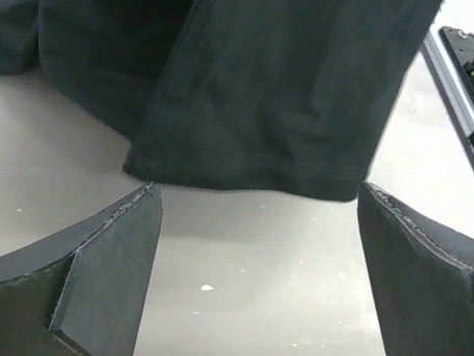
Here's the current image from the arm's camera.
> What advance is still needed to bring the fingertips level with the black cloth at (241, 31)? Round it.
2 in
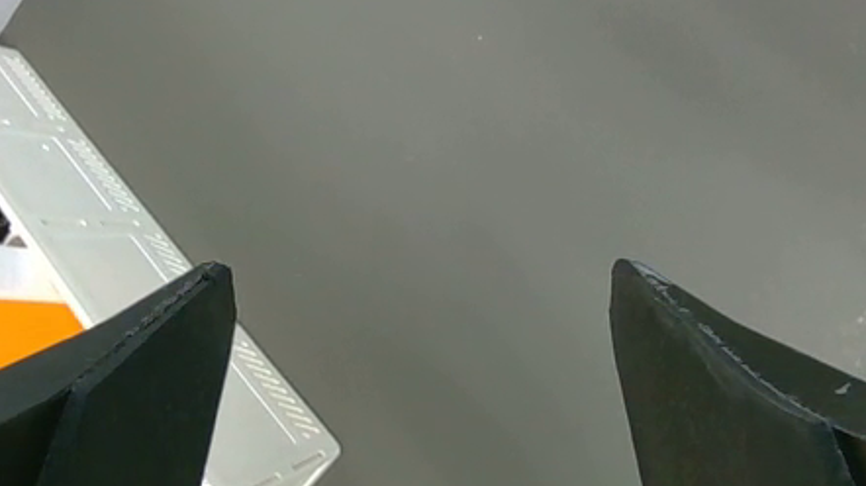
> What advance is still needed to bring the fingertips level with the white lattice tray at (0, 118)? Round it.
8 in
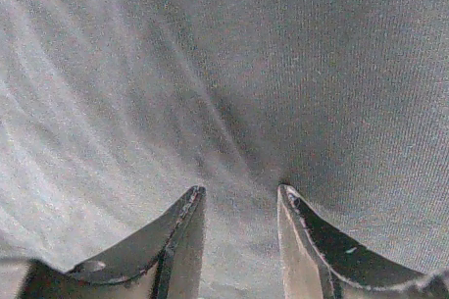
> What advance is still needed to bring the fingertips level with the black cloth at (119, 60)? Round it.
1 in
